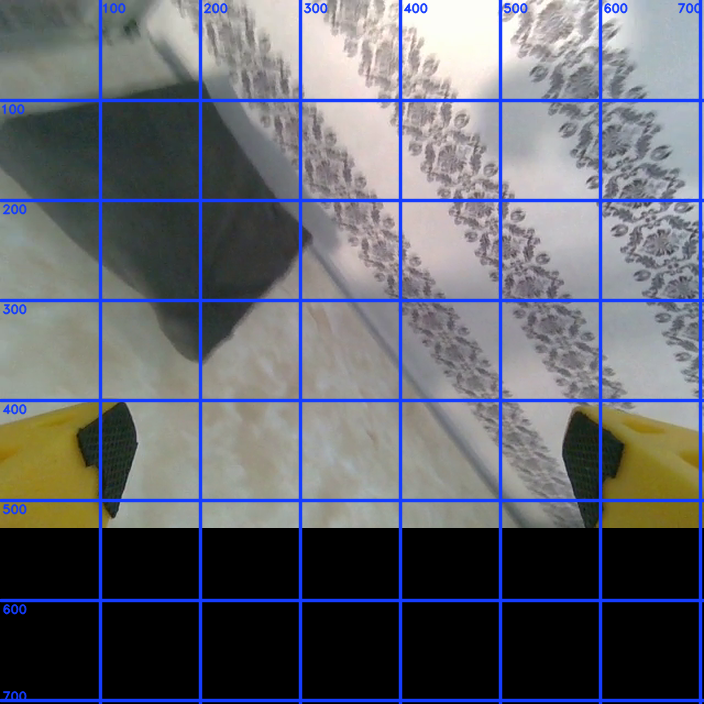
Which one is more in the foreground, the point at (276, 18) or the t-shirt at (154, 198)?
The t-shirt at (154, 198)
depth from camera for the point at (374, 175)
Approximately 0.492 metres
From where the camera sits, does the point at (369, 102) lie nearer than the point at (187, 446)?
No
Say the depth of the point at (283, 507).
Approximately 0.386 metres
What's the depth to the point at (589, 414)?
Approximately 0.086 metres
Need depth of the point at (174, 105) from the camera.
Approximately 0.399 metres
